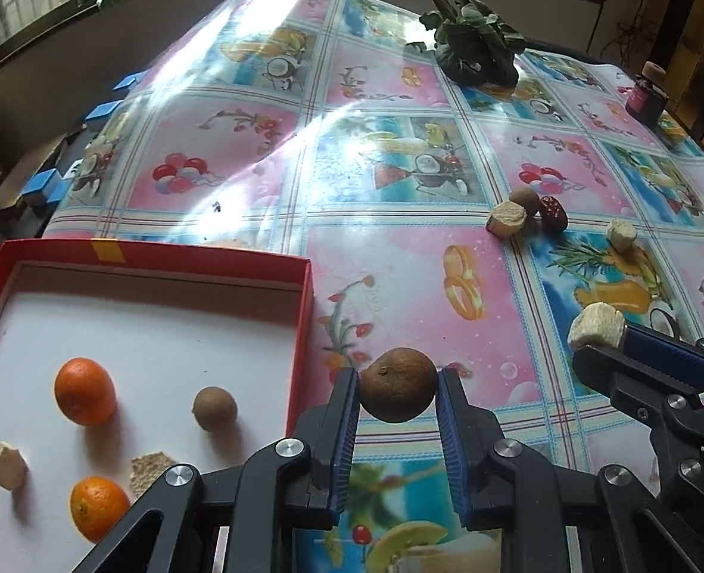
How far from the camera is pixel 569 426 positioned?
0.158 meters

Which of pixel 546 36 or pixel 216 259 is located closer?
pixel 216 259

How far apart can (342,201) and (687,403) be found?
0.754 ft

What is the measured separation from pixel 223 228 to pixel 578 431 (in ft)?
0.831

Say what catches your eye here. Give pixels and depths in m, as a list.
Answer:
- flowered tablecloth (400,273): 0.217 m
- brown round fruit (398,385): 0.110 m
- red box (305,321): 0.177 m
- small brown fruit (214,408): 0.148 m

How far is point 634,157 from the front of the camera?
30.8 centimetres

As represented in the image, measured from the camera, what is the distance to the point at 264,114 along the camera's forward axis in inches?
11.89

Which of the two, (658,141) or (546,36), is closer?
(658,141)

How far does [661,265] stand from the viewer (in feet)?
0.719

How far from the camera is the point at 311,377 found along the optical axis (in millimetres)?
182

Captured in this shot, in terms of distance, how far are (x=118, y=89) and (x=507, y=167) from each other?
47.4cm

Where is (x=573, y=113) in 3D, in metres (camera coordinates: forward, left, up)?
(0.350, -0.262, 0.214)

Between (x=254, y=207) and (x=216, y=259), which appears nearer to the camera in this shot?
(x=216, y=259)

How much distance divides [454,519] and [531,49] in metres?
0.681

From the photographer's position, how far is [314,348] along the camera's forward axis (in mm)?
191

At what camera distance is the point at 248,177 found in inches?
10.74

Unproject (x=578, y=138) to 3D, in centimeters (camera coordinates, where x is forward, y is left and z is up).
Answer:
(31.4, -23.6, 16.1)

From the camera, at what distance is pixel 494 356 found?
0.605ft
